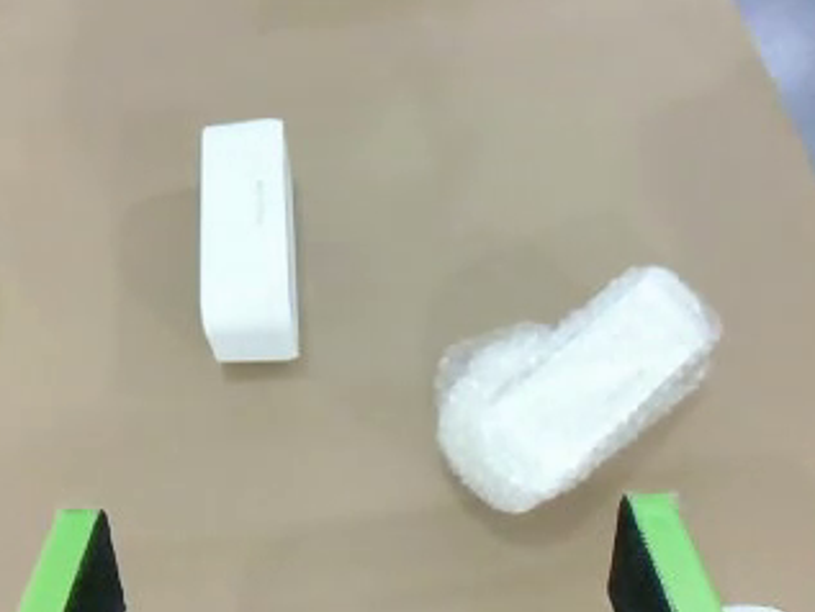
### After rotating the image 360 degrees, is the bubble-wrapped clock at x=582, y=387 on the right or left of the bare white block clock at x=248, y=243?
right

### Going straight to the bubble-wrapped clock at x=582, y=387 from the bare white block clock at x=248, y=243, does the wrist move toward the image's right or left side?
right

